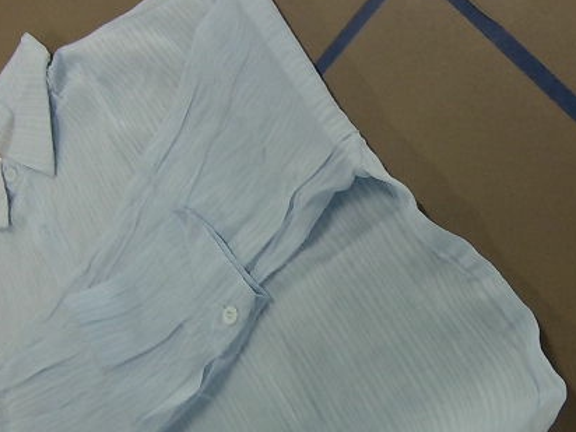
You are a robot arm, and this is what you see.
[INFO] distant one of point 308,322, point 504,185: point 308,322
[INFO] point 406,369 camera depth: 370 mm
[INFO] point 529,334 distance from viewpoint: 333 mm
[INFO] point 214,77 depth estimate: 464 mm
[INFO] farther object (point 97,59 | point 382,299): point 97,59
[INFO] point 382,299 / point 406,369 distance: 44 mm
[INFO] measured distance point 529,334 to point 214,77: 274 mm
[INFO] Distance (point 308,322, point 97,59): 287 mm
